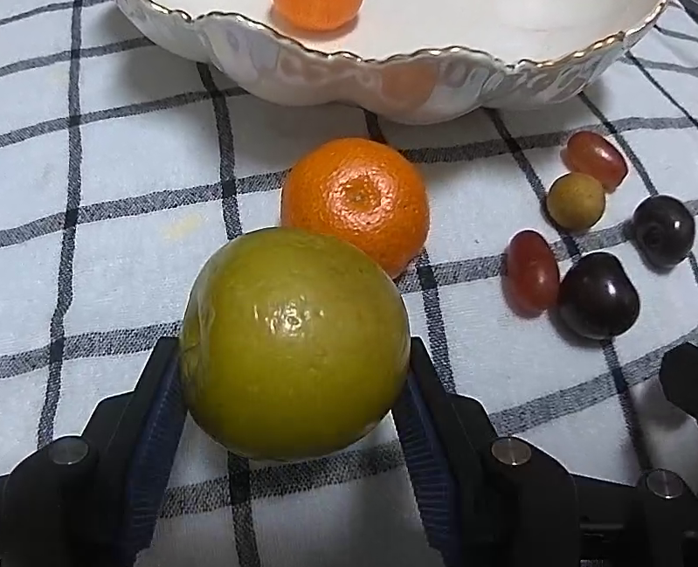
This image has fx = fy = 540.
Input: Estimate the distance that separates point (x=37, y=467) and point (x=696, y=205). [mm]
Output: 261 mm or so.
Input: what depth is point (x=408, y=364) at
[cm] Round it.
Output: Point (x=408, y=364) sits about 10 cm away.
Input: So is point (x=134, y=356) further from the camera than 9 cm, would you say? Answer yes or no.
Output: yes
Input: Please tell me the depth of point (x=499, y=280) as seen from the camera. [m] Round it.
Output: It's about 0.18 m away.
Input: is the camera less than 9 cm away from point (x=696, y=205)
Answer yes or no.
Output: no
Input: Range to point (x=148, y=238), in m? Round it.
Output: Around 0.18 m.
